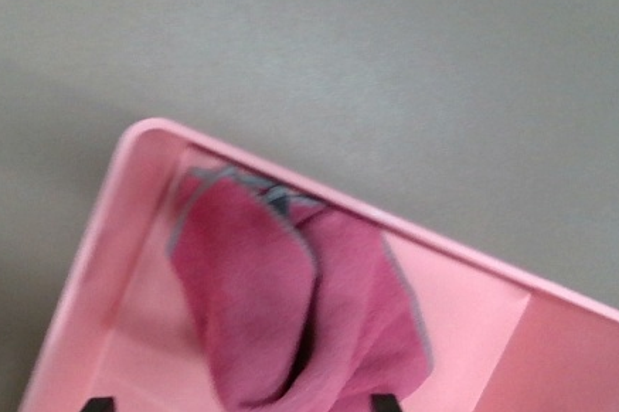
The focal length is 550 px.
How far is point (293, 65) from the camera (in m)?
0.302
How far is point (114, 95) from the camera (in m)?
0.302
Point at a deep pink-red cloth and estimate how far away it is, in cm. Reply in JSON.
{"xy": [303, 309], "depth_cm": 25.9}
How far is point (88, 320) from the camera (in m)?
0.256
